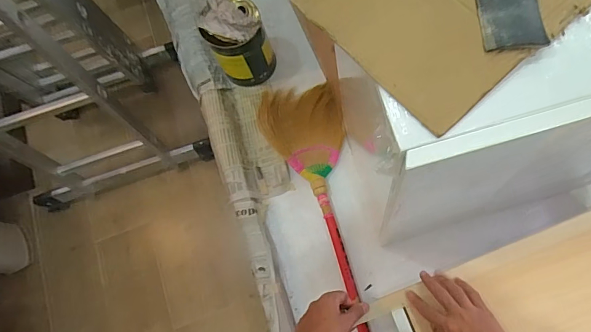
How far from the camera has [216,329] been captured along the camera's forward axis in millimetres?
1345

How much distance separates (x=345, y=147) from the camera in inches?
42.62

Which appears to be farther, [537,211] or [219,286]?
[219,286]

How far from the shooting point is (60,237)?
1.564 m

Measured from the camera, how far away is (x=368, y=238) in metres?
1.036

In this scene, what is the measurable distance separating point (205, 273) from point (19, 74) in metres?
0.888

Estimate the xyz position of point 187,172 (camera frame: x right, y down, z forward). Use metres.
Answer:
(-0.390, 0.028, 1.557)

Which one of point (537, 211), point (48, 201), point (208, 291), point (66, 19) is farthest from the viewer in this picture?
point (48, 201)

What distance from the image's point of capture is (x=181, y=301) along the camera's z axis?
4.536 feet

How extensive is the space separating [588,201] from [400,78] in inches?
33.93

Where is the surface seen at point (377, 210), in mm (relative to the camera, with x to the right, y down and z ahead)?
(224, 121, 1041)

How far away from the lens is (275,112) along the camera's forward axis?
3.656ft

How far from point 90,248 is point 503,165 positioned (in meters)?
1.399

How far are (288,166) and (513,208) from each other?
59.8 cm

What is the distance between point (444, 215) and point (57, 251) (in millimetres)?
1359

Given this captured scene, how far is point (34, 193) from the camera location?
1.614 metres

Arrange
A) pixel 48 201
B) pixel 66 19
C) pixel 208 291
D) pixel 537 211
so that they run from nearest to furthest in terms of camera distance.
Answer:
pixel 537 211 < pixel 66 19 < pixel 208 291 < pixel 48 201

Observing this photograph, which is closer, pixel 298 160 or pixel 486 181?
pixel 486 181

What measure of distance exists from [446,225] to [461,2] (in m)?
0.677

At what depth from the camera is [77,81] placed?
1.153m

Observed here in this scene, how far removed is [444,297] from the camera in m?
0.550

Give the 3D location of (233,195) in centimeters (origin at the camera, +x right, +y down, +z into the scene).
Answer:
(-15.7, 8.0, 109.0)

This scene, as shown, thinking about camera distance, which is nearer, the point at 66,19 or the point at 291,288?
the point at 291,288
